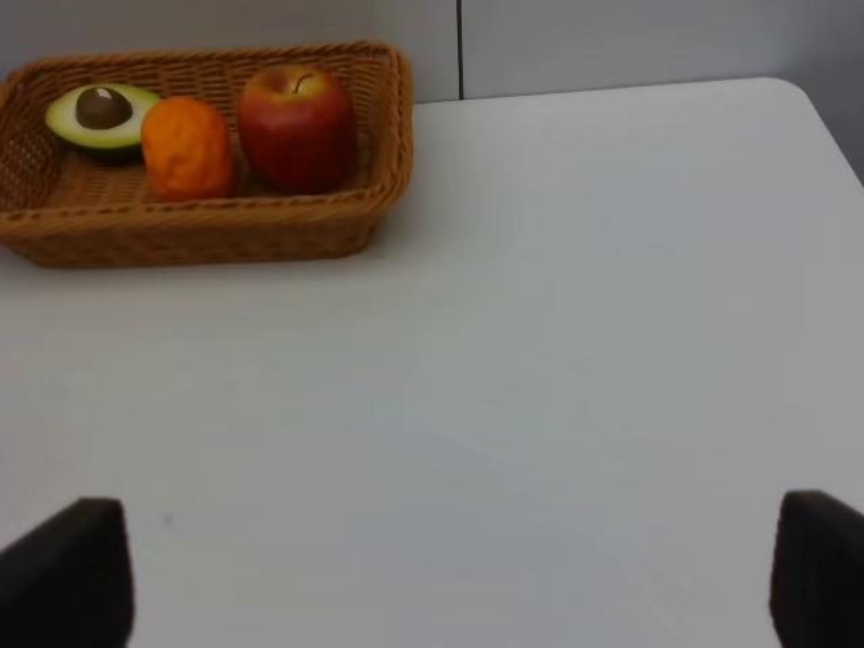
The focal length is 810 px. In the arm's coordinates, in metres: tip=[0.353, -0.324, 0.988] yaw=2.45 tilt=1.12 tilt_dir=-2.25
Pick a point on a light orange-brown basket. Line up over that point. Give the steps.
Light orange-brown basket: at (73, 212)
Going straight down, the gripper lands: below the picture
Gap right in the picture ≈ -0.223 m
Gap up in the picture ≈ 0.328 m
Picture right, in the arm's axes = (cos(yaw), sin(yaw)) = (cos(2.45), sin(2.45)) = (-0.770, 0.638)
Picture up, in the arm's axes = (-sin(yaw), cos(yaw)) = (-0.638, -0.770)
Move = gap right × picture right + gap up × picture up = -0.223 × (-0.770, 0.638) + 0.328 × (-0.638, -0.770) = (-0.038, -0.395) m
Target = tip + move = (0.353, -0.324) + (-0.038, -0.395) = (0.315, -0.719) m
Length of the move = √((-0.038)² + (-0.395)²) = 0.397 m
Already lined up (within 0.02 m)? 0.397 ≥ 0.02, so no
